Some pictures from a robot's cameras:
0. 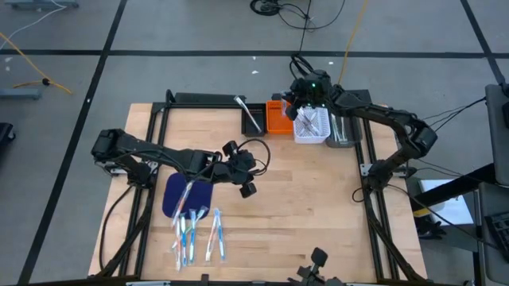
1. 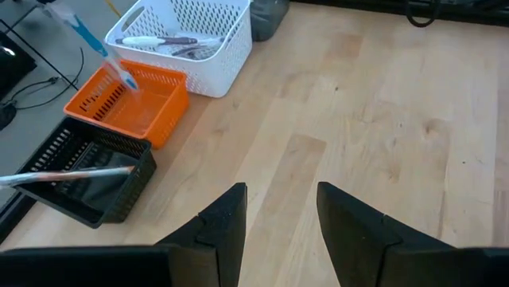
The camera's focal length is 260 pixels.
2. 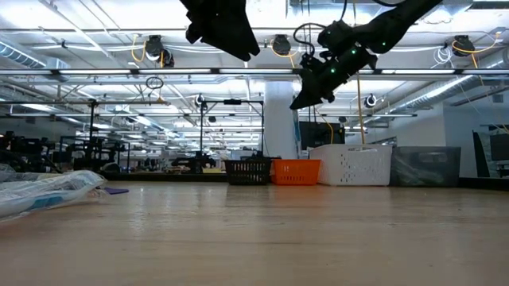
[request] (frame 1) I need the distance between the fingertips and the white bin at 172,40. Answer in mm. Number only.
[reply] 369
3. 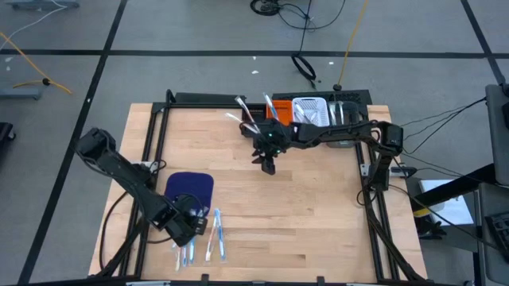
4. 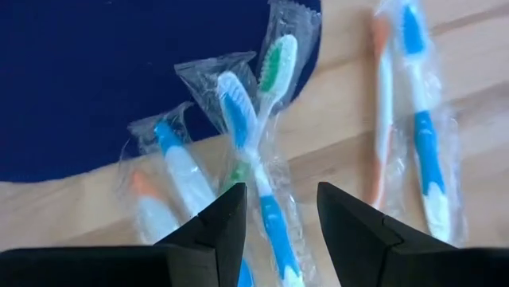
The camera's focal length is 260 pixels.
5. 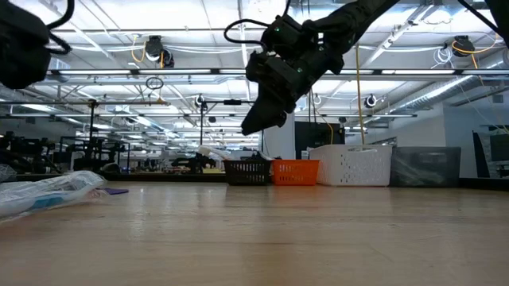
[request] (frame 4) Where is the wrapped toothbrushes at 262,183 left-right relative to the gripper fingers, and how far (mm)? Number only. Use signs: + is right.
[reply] -7
